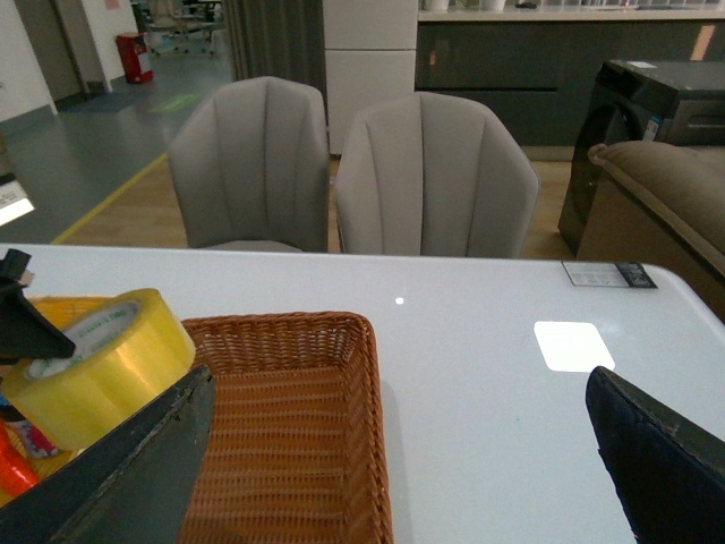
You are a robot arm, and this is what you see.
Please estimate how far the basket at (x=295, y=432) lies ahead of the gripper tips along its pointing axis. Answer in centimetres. roughly 25.2 centimetres
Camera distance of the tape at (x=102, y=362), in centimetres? roughly 24.9 centimetres
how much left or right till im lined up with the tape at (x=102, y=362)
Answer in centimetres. left by 15.3 centimetres
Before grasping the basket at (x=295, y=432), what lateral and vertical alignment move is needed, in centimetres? left by 8.0 centimetres, then down by 30.8 centimetres
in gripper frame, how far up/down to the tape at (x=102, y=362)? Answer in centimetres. down by 9.6 centimetres
